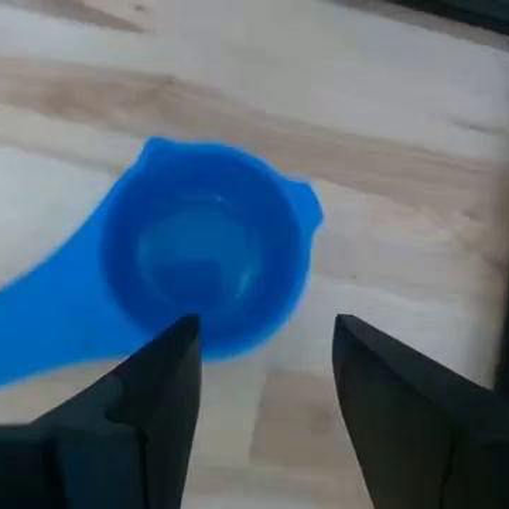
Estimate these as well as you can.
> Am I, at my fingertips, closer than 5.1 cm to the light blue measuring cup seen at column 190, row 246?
Nope
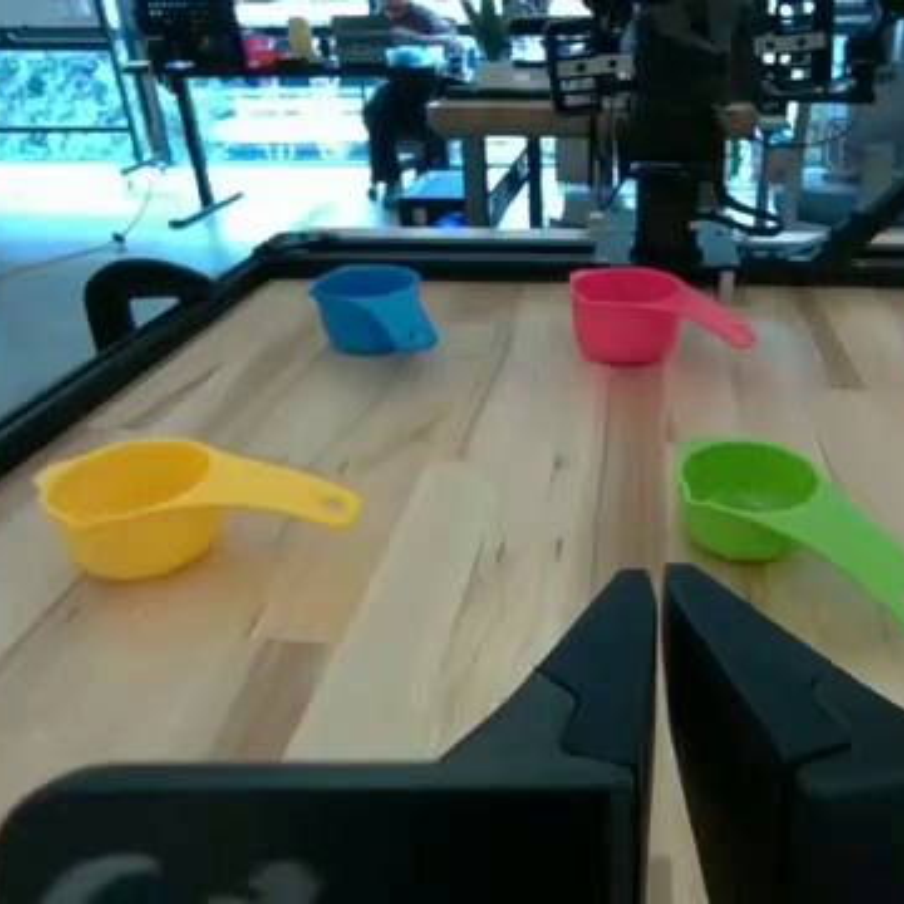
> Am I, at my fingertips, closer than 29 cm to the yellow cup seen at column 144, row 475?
Nope
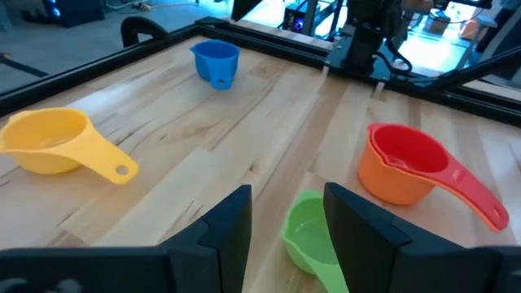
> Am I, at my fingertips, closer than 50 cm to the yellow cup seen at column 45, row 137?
Yep
